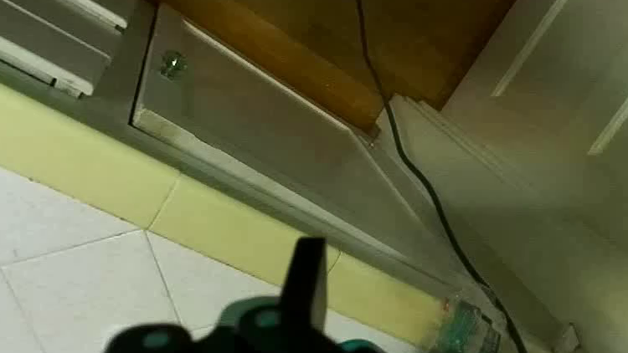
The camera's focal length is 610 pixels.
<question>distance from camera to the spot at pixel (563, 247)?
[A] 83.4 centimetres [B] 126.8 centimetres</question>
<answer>A</answer>
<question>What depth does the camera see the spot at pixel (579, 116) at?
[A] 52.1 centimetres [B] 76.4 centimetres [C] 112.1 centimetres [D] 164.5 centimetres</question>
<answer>C</answer>
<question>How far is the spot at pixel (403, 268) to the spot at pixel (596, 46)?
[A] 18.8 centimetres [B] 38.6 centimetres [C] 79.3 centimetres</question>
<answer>C</answer>
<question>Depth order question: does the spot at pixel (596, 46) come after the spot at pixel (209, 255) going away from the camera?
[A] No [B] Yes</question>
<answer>B</answer>
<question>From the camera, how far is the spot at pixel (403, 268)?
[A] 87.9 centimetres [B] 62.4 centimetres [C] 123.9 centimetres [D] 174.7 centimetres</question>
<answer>B</answer>
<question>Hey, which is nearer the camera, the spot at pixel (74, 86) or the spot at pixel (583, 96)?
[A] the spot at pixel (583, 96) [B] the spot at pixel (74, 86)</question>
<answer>B</answer>
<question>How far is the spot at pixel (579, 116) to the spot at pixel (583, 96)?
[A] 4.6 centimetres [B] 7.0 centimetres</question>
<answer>A</answer>
